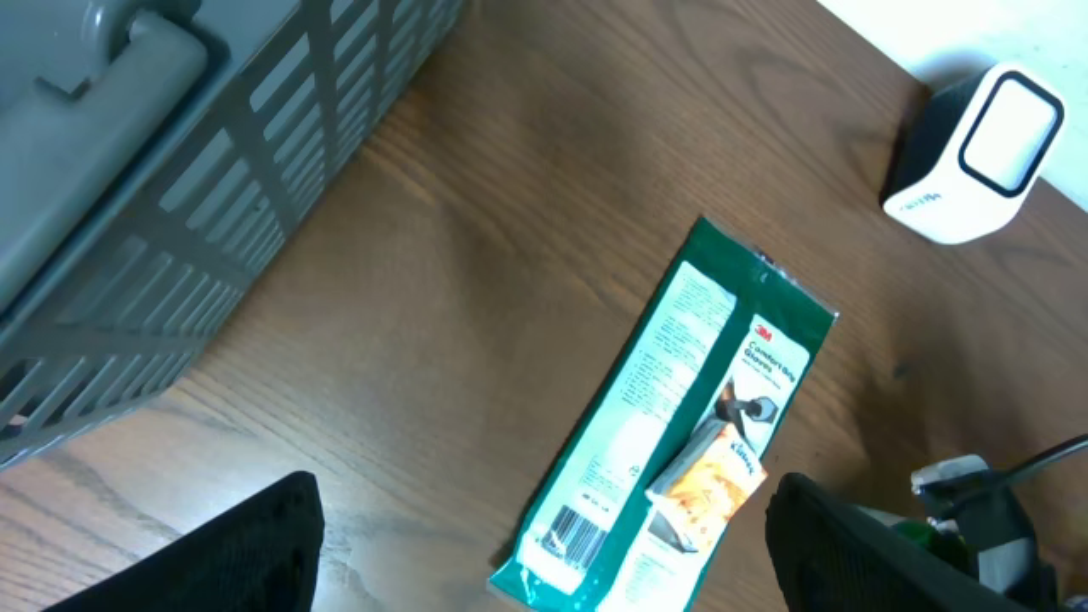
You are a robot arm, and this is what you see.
**For someone facing the lens head-on, which arm, right or left, could reach the package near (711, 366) without crossing their body? Answer in JSON.**
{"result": "left"}

**Is the package closer to the image's right edge than to its left edge? Answer in JSON.**
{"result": "yes"}

**With a gradient filter shading the upper part of the frame, which of the barcode or the package receives heavier shading? Answer in JSON.**
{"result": "the package"}

